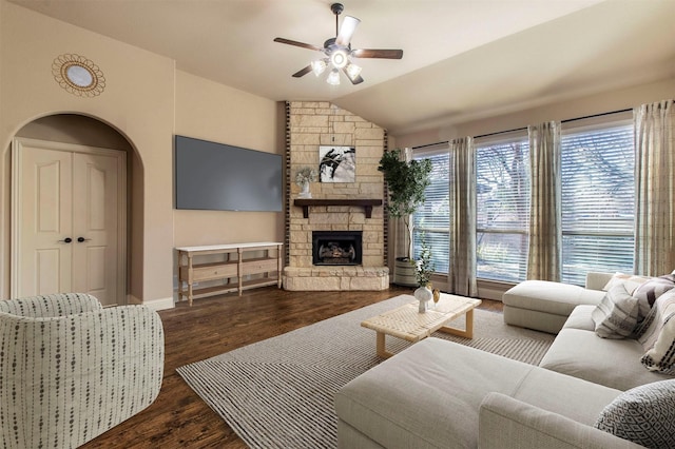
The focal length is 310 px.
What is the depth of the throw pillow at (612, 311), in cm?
193.4
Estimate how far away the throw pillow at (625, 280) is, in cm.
251.8
